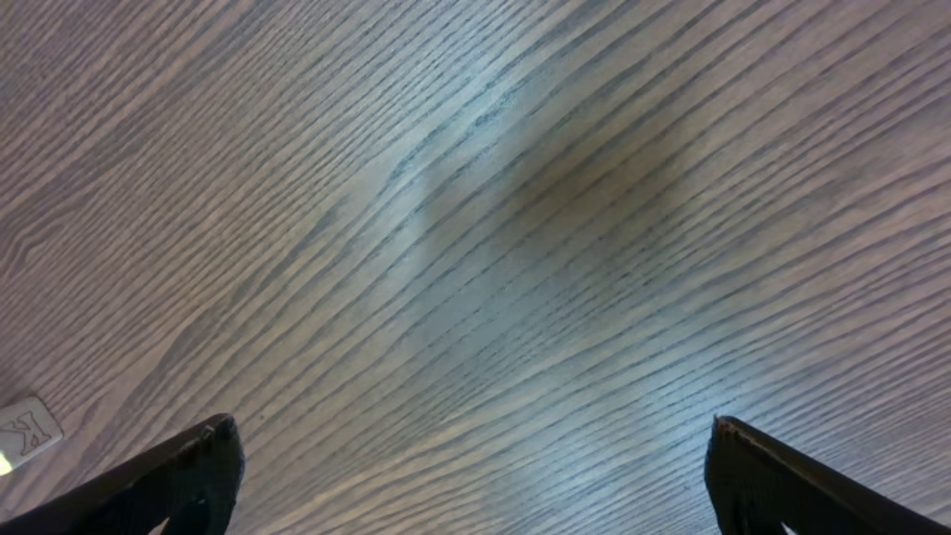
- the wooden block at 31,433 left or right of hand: left
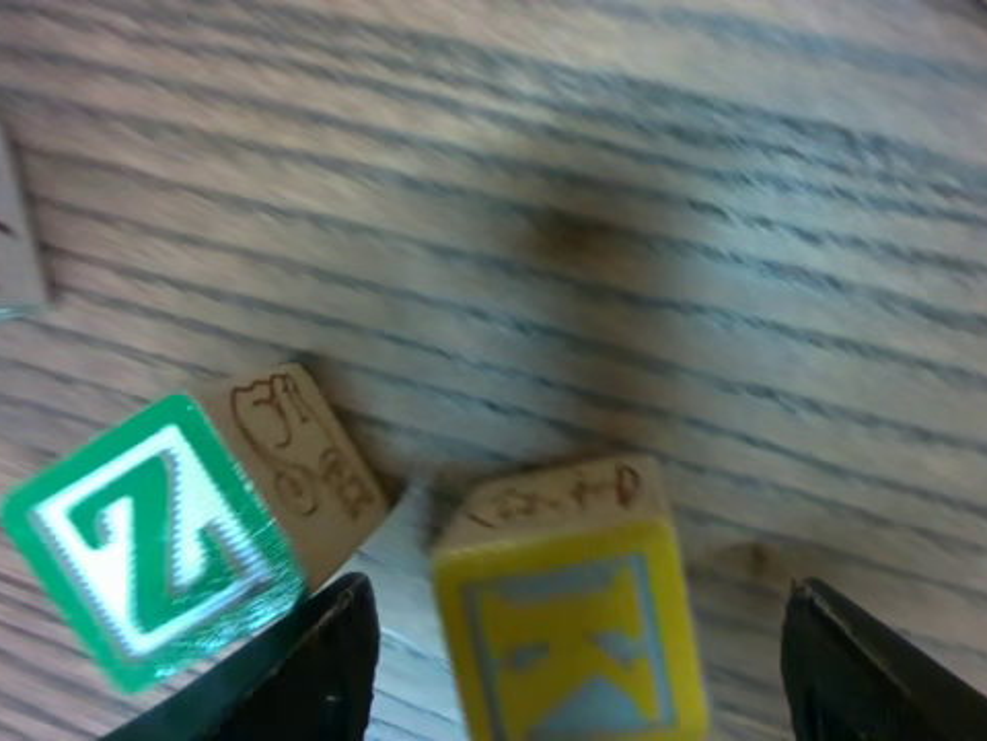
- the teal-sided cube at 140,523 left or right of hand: left
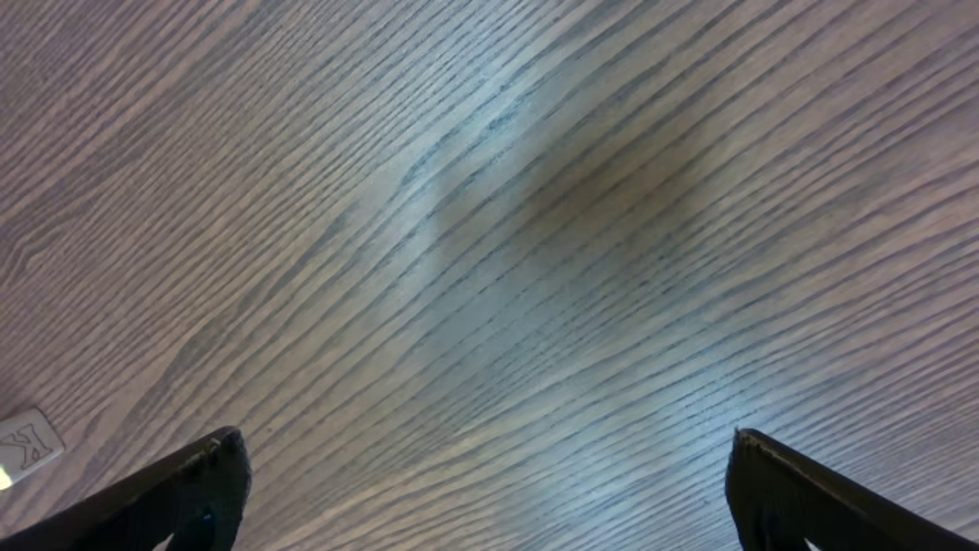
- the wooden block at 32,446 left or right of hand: left
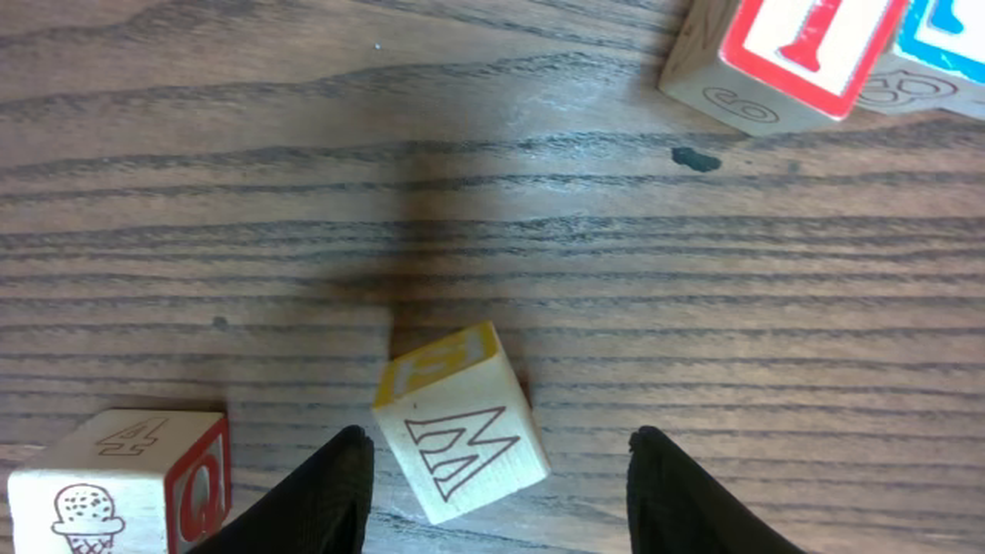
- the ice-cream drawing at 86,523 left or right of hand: left
